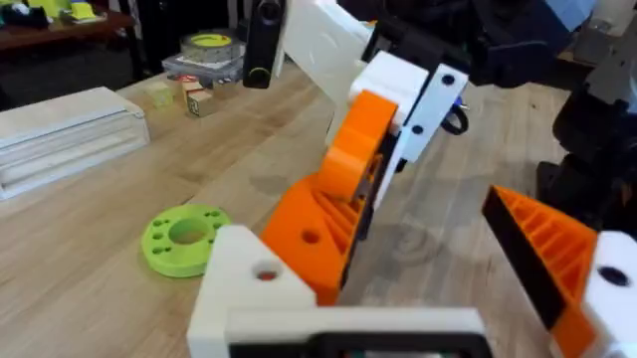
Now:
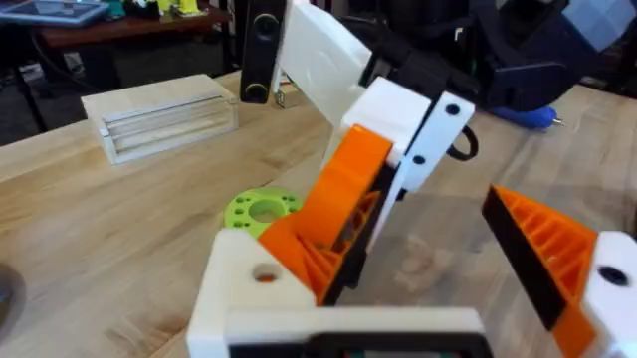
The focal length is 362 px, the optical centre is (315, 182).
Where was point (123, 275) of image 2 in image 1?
[22, 331]
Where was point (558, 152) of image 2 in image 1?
[467, 136]
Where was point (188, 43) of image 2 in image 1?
[90, 51]
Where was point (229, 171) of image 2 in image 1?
[144, 192]
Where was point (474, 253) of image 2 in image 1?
[403, 243]
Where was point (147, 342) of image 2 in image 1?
out of view
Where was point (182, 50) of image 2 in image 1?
[84, 59]
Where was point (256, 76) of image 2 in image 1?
moved
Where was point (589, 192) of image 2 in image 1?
[497, 170]
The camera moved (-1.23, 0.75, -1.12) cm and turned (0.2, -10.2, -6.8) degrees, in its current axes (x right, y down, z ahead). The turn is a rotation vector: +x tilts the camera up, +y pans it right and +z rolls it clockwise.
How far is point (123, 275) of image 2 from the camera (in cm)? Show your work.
Same point in image 1: (22, 331)
Lens distortion: small
Corrected for the turn = (22, 331) rotated by (-0.2, 10.2, 6.8) degrees = (103, 287)
Disparity in x = 103 - 123 = -20 px
Pixels from centre = 103 - 315 = -212 px
Depth = (focal length * move right - pixels from centre * move ahead) / disparity = (362 * (-1.23) - (-212) * (-1.12)) / (-20) = (-445.26 - 237.44) / (-20) = -682.7 / (-20) = 34.1 cm
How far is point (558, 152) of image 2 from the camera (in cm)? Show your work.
Same point in image 1: (467, 136)
Lens distortion: small
Corrected for the turn = (467, 136) rotated by (-0.2, 10.2, 6.8) degrees = (555, 157)
Disparity in y = 157 - 152 = 5 px, too small to triangulate
Estimated depth ≈ 56.7 cm
